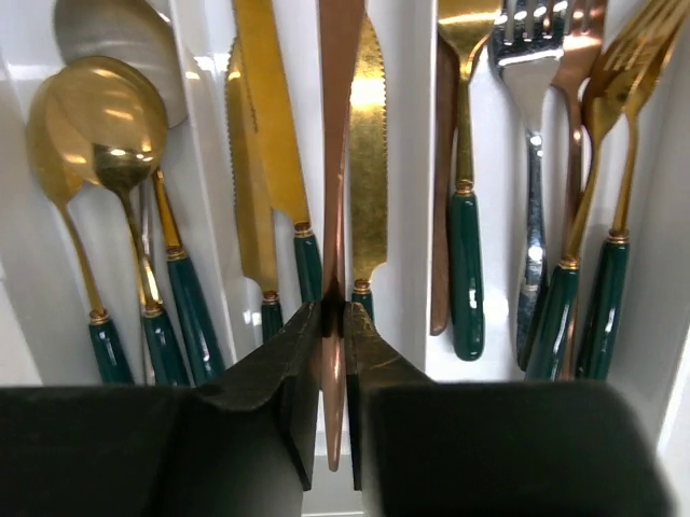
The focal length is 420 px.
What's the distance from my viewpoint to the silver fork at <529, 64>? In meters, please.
0.157
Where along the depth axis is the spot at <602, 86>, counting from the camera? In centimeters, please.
15.4
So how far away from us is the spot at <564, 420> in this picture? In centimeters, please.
3.2
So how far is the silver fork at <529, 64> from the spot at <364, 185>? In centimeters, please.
7.7
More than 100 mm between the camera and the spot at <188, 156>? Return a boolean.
true
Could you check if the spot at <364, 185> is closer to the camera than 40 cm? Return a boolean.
true
